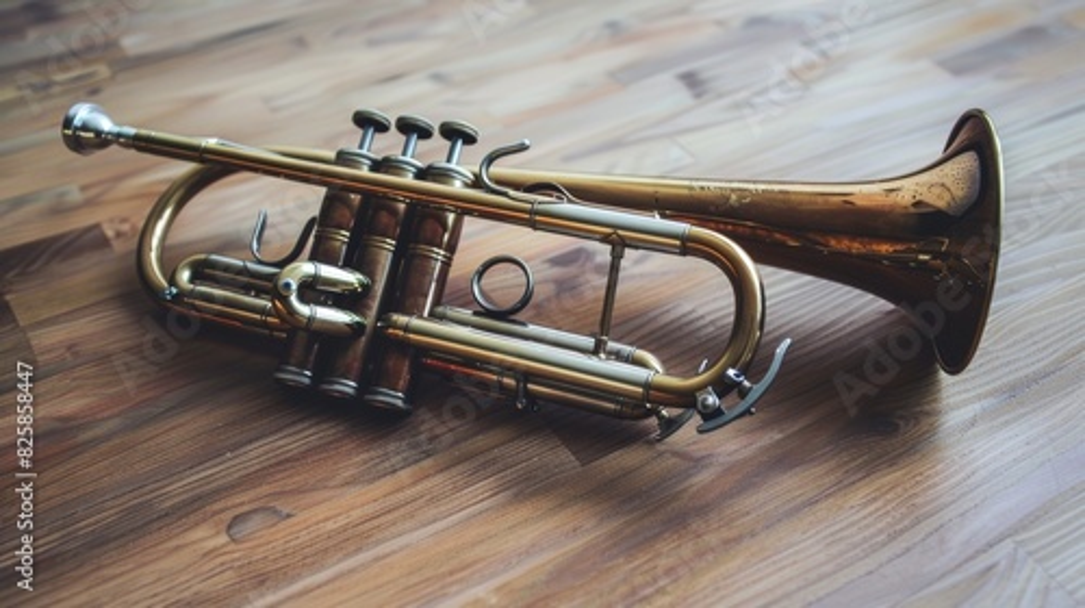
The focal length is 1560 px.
**How long is the trumpet bell physically?**
I make the trumpet bell about 25.5 cm.

**What's the minimum gripper opening that fits around the trumpet mouthpiece?**
About 2.8 cm.

**In this image, is the trumpet at 517,359 narrower than 7 cm?**
no

